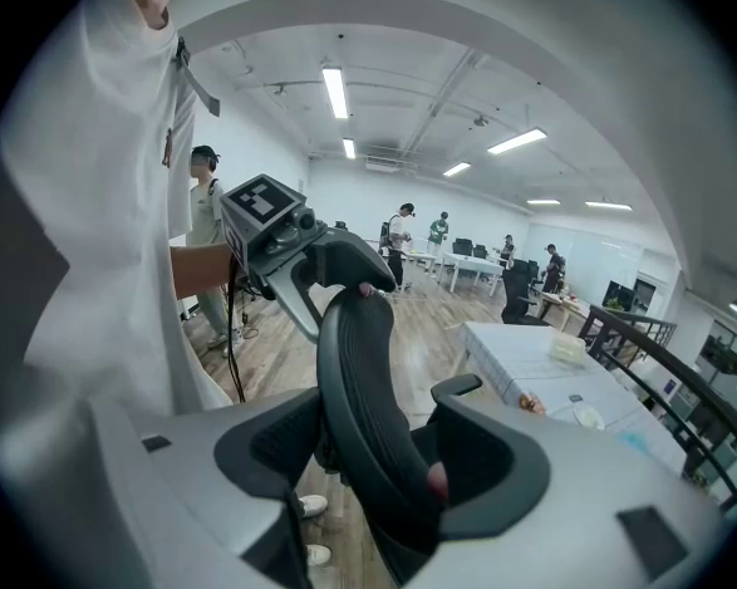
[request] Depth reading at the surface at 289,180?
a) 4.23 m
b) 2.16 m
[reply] a
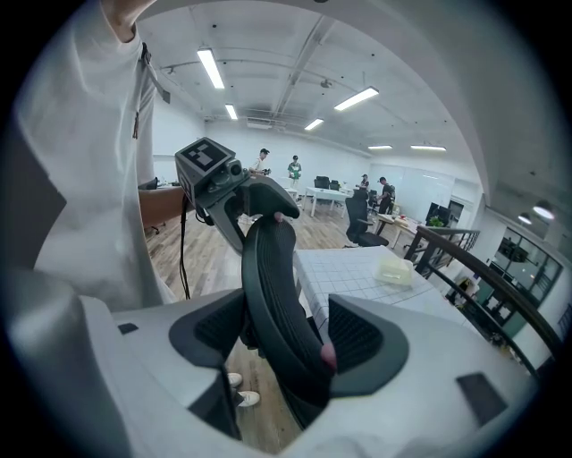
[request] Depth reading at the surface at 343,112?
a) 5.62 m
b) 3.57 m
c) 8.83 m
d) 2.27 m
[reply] b
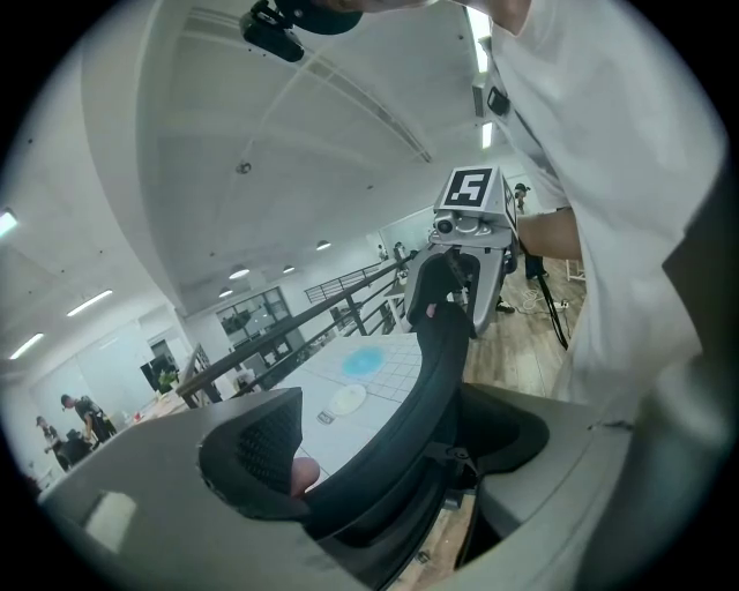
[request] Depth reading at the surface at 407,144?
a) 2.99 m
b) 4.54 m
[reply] a
